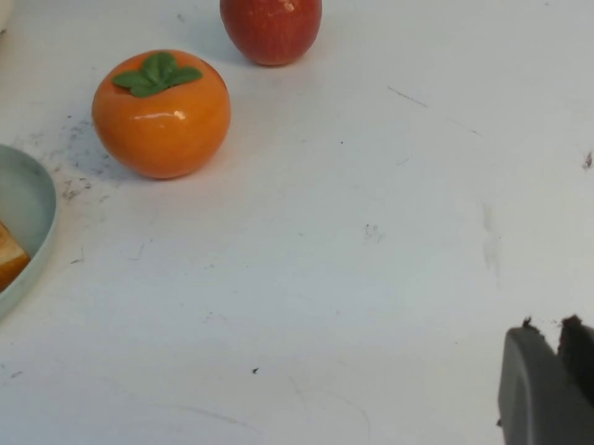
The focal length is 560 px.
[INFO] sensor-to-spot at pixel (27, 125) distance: 42.4 centimetres
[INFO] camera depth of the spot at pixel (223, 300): 28.6 centimetres
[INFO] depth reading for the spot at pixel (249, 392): 24.5 centimetres
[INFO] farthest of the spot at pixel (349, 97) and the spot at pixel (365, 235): the spot at pixel (349, 97)
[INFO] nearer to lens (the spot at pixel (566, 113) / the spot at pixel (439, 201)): the spot at pixel (439, 201)
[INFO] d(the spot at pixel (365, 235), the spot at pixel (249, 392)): 11.3 centimetres
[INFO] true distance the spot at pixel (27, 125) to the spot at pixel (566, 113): 38.8 centimetres
